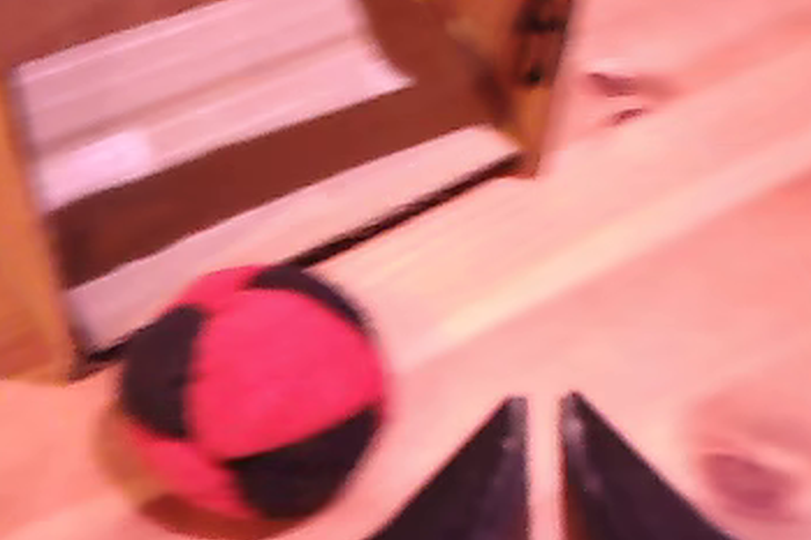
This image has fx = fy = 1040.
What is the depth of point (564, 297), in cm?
29.6
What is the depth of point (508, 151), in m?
0.322
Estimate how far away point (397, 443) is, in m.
0.258
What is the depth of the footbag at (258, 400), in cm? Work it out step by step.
Real size ≈ 5.5 cm
Endpoints: (174, 303), (338, 492)
Size in pixels = √((338 − 174)² + (492 − 303)²) = 250 px
Distance = focal length × real size / size in pixels = 1040 × 5.5 / 250 = 22.9 cm
